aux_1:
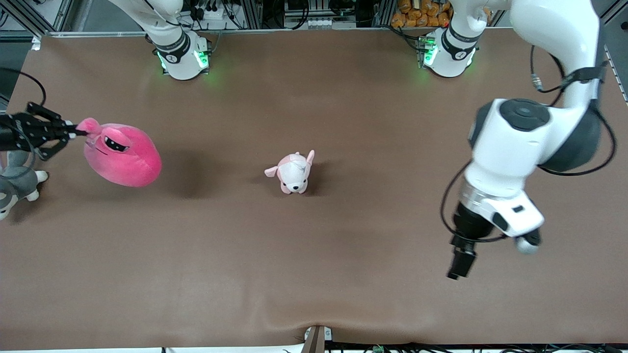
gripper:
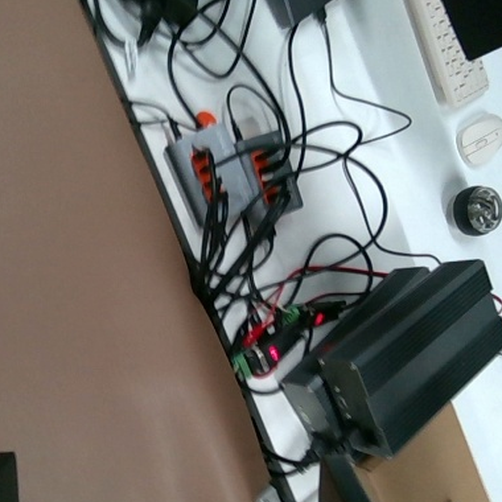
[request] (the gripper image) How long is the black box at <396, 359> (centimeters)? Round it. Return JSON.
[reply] {"result_cm": 29}
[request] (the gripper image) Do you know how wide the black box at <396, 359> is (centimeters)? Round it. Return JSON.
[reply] {"result_cm": 15}
